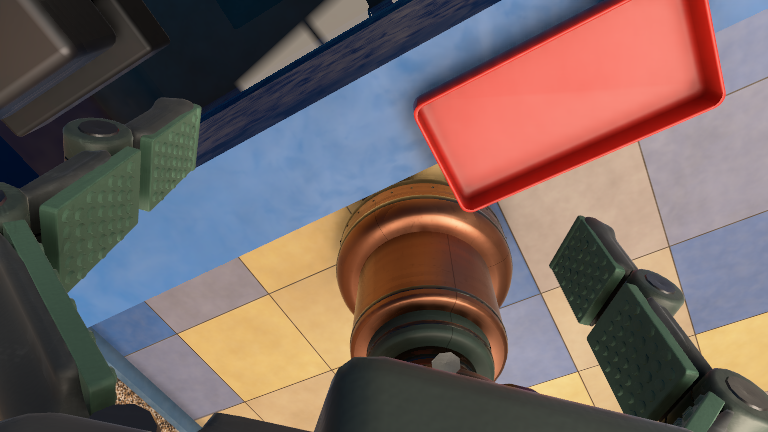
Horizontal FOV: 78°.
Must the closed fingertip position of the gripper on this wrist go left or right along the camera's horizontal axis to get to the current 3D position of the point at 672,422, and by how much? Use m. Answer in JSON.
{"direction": "right", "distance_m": 0.070}

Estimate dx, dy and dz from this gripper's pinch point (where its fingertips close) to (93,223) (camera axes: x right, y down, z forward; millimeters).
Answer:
(-69, 11, -63)

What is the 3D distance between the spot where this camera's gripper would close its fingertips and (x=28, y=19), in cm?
25.2

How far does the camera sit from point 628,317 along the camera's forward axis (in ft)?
0.438

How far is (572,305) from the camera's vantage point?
163mm

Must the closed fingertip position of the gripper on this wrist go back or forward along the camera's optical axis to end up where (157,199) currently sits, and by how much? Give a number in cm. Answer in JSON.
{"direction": "back", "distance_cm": 3.0}

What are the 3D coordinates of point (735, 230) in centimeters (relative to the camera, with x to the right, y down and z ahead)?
(108.8, 4.5, 145.6)

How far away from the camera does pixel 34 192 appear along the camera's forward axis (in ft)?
0.325

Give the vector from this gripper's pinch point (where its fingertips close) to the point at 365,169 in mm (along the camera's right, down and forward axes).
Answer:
(-19, -34, 263)

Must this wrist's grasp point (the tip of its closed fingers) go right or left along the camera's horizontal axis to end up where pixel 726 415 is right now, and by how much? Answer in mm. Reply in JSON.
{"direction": "right", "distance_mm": 72}

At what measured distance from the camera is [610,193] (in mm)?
1408

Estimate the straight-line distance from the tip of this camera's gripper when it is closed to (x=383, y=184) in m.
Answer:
0.271

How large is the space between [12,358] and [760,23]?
1.554m

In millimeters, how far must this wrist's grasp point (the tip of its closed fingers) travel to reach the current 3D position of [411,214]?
1082

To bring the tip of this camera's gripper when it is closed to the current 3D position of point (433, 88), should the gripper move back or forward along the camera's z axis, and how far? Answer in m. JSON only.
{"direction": "forward", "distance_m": 0.217}

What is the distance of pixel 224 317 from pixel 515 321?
1047mm

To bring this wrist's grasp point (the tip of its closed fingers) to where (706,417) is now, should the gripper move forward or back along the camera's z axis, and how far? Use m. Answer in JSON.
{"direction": "back", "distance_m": 0.074}

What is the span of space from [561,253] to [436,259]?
0.978m

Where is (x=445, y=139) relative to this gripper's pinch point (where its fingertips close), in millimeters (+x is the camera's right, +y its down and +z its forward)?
(52, -58, 241)

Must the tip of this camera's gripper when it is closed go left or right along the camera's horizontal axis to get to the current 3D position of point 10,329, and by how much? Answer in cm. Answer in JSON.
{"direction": "left", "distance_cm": 6.2}
